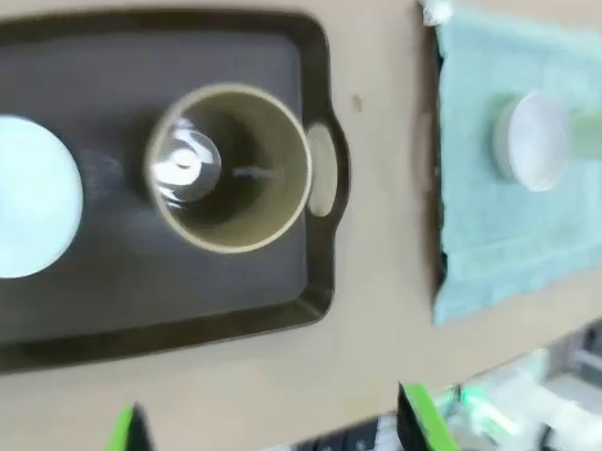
> Which is farther out, the point at 282,194 or the point at 134,238?
Of the point at 282,194 and the point at 134,238, the one farther from the camera is the point at 134,238.
> the depth at the brown tray at 106,323? (in inches) Round it.
From where the picture was taken, the brown tray at 106,323 is about 15 inches away.
> The point at 299,21 nearer to the lens than the point at 419,312? Answer yes or no.
yes
> How much farther away does the point at 89,279 sit than the point at 296,203? (in inches) Round it.
The additional distance from the camera to the point at 89,279, beyond the point at 296,203, is 4 inches.
